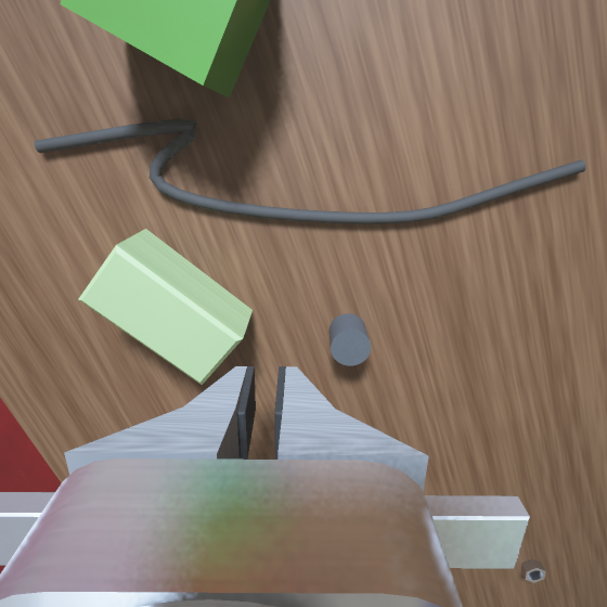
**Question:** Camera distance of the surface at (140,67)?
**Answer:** Around 5.5 inches.

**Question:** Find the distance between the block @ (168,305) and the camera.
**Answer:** Around 5.5 inches.

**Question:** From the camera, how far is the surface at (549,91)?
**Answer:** Around 5.6 inches.

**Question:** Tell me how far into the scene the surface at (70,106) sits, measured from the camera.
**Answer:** Around 5.7 inches.

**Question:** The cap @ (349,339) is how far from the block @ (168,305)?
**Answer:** Around 2.6 inches.

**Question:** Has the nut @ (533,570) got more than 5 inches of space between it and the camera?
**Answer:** Yes.

